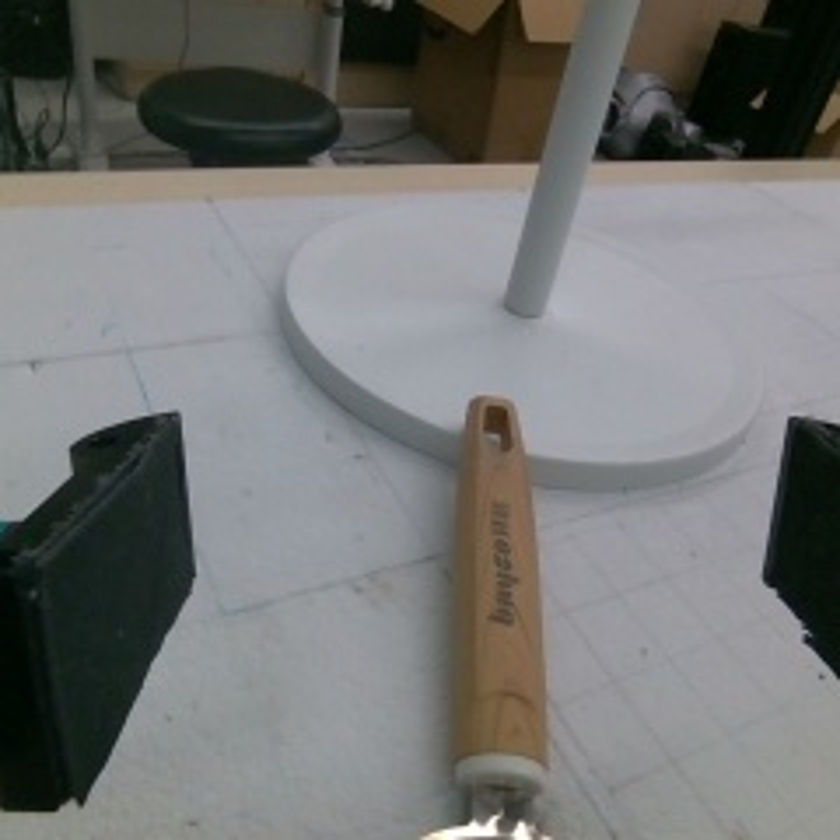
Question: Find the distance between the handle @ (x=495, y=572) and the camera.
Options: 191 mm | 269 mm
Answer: 191 mm

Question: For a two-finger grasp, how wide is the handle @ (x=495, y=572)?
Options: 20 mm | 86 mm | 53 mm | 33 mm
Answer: 20 mm

